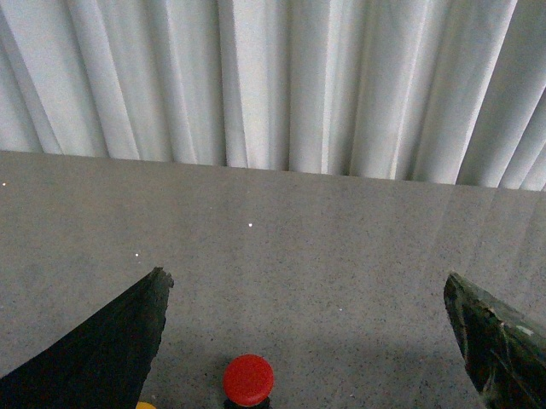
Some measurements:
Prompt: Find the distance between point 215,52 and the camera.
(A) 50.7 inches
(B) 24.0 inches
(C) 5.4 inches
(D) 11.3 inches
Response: B

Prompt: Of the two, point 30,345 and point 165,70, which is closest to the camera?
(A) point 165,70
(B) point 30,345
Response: B

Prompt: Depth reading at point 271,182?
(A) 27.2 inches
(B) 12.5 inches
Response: A

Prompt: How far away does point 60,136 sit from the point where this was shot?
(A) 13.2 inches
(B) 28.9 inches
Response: B

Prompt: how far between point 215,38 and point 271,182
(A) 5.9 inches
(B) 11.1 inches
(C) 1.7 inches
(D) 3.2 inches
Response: B

